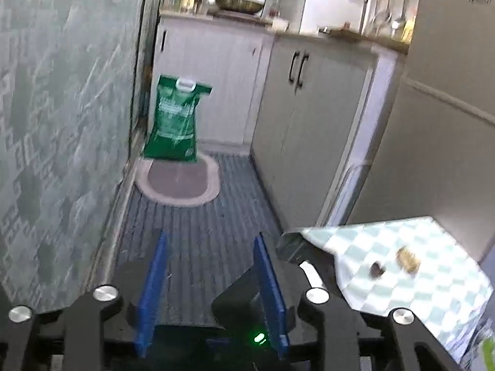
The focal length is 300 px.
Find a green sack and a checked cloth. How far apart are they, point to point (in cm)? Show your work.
Green sack: at (176, 118), depth ~ 145.3 cm
Checked cloth: at (443, 278), depth ~ 31.3 cm
Offset across the image ~ 64.6 cm
Depth offset = 145.3 - 31.3 = 114.0 cm
Distance = sqrt(offset across the image**2 + depth offset**2) = sqrt(64.6**2 + 114.0**2) = 131.0 cm
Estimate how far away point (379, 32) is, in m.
1.244
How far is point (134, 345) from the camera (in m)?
0.064
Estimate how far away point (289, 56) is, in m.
1.187
